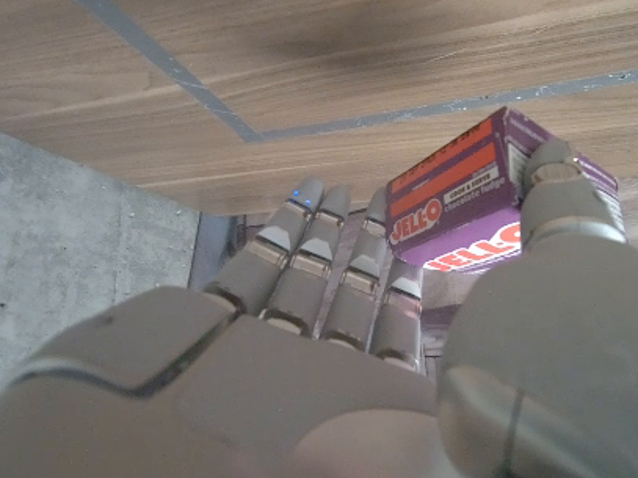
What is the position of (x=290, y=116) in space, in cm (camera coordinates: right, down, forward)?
(-2.3, -10.4, 33.5)

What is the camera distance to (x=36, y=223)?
0.416 metres

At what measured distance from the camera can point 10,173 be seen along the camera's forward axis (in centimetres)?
39.7

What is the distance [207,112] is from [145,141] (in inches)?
4.00

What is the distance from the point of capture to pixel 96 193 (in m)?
0.481

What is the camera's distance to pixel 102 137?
0.386m

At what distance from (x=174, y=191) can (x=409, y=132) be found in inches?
14.03

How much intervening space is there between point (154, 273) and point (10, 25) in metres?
0.356

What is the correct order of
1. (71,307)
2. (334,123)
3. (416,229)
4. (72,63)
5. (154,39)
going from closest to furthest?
(416,229) → (154,39) → (72,63) → (334,123) → (71,307)

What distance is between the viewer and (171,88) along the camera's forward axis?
0.303m

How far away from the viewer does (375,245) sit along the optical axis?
145mm

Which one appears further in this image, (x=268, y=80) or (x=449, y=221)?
(x=268, y=80)

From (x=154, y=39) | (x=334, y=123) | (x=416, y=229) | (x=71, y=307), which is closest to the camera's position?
(x=416, y=229)

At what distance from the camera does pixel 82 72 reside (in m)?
0.289

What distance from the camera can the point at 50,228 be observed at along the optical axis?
0.427m

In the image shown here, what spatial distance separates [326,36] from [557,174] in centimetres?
19.4

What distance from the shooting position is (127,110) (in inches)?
13.21

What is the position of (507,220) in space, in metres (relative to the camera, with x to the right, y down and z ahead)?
(0.060, -0.005, 0.103)

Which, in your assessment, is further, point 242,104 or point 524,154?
point 242,104

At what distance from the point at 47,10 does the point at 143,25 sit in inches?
1.95

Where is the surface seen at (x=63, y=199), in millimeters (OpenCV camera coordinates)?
(-287, -40, 444)

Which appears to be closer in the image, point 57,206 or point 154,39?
point 154,39

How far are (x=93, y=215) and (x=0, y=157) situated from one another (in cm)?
10.2
